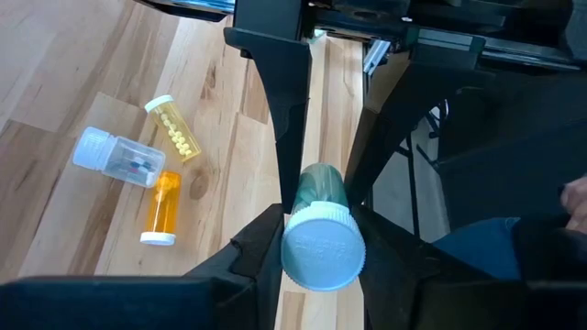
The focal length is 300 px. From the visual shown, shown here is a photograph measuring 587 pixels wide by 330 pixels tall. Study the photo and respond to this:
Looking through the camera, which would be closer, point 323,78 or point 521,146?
point 323,78

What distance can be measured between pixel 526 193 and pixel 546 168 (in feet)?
0.59

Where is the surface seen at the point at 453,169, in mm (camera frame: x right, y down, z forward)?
(1197, 13, 2236)

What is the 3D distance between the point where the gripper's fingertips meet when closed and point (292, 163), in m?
0.02

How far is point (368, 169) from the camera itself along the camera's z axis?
12.9 cm

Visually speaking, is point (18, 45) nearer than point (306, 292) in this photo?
Yes

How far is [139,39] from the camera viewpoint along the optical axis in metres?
0.30

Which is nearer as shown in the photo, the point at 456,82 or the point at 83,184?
the point at 456,82

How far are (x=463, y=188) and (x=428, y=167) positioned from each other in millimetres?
313

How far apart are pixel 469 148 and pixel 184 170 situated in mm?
2333

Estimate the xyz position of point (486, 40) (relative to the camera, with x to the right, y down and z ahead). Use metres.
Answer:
(0.069, -0.046, 0.106)

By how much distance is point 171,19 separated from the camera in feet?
1.09

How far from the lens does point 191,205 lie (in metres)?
0.29

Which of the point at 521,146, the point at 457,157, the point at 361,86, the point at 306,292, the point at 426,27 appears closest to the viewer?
the point at 426,27

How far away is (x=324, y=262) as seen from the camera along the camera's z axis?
0.285 ft

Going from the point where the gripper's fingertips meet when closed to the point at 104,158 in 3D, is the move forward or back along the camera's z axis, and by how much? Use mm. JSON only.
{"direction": "forward", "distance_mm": 124}

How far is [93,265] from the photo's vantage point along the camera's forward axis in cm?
23.2

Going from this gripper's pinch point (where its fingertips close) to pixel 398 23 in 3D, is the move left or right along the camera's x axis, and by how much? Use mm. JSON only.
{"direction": "right", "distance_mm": 26}

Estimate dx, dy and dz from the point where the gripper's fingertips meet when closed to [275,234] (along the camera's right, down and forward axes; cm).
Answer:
(-1.5, -0.1, -2.9)

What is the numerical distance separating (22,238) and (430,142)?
2659mm

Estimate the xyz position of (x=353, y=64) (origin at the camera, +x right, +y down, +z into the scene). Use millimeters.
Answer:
(106, -188, 541)

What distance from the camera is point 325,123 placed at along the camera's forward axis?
1.468ft

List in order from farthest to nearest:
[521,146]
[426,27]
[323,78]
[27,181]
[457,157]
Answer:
[457,157]
[521,146]
[323,78]
[27,181]
[426,27]

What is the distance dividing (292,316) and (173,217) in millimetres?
173

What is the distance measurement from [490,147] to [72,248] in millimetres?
2373

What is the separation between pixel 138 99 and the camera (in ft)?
0.94

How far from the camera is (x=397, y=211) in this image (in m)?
1.96
